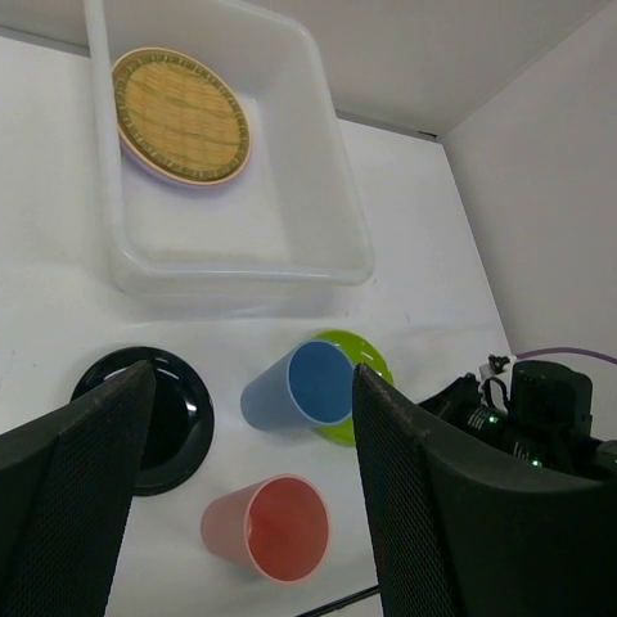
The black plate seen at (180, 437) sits 52.6cm from the camera.
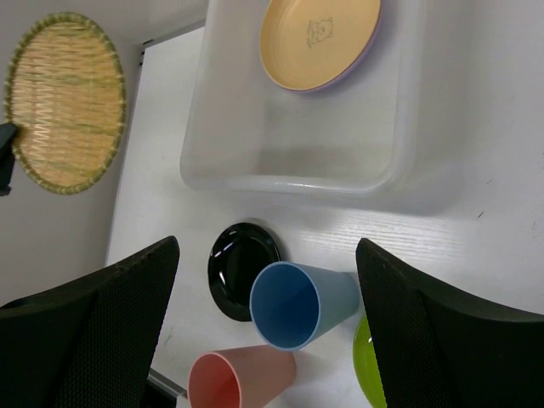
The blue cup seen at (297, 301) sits 40.9cm from the camera.
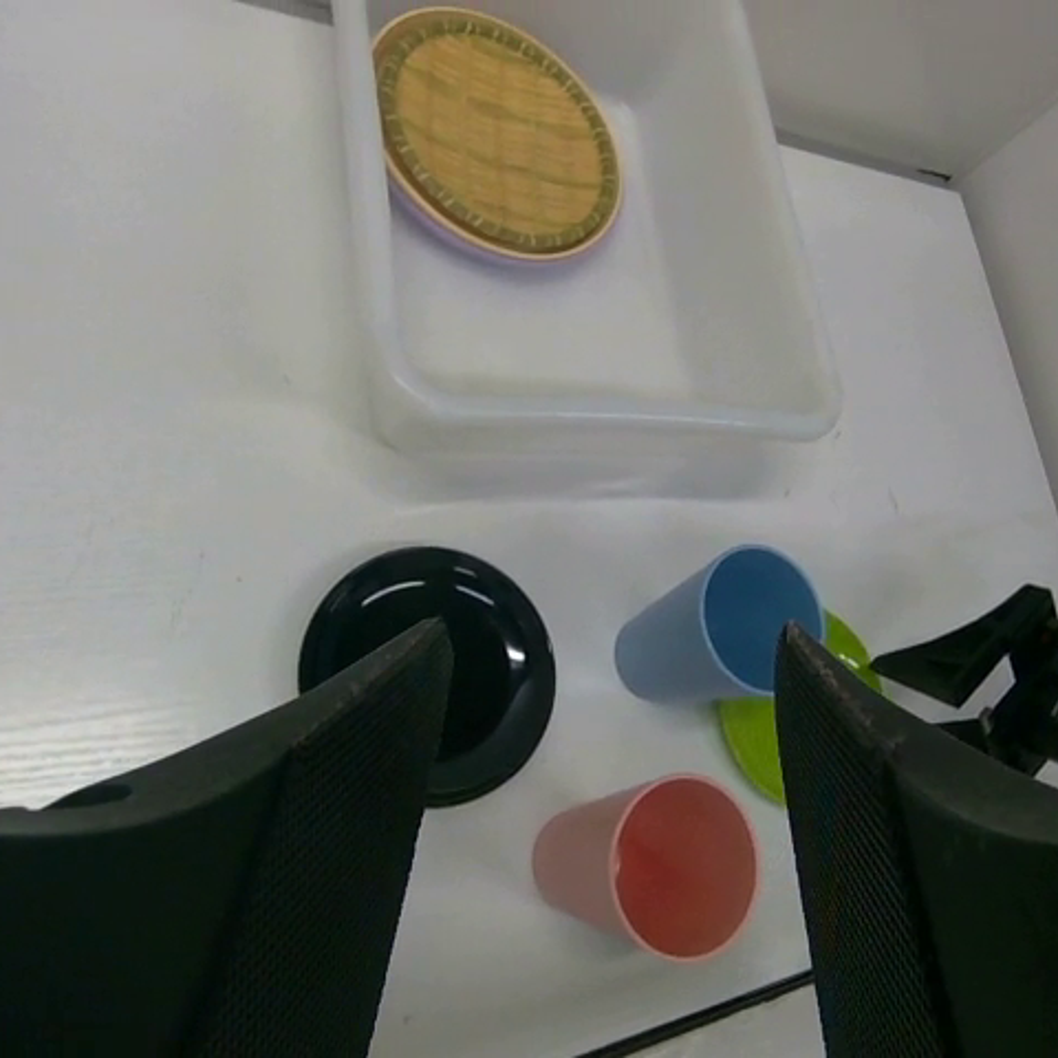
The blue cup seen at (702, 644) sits 46.1cm from the camera.
